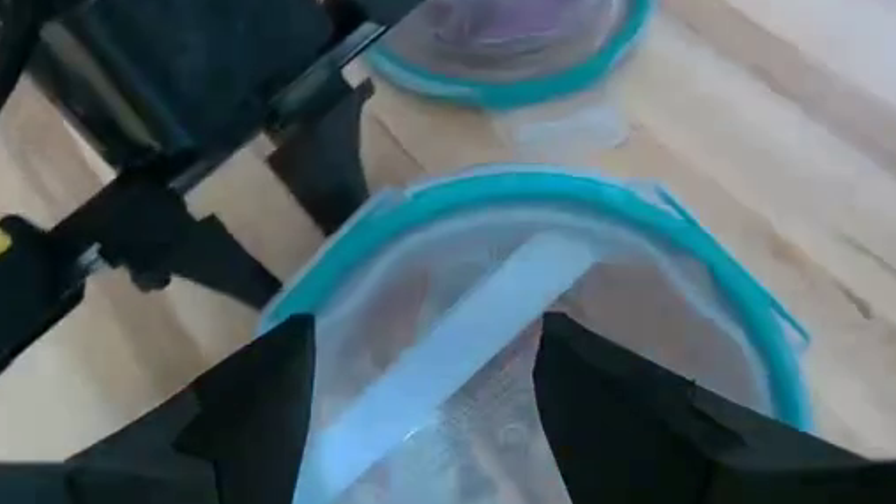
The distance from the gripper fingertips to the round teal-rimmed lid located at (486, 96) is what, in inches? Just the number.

7.5

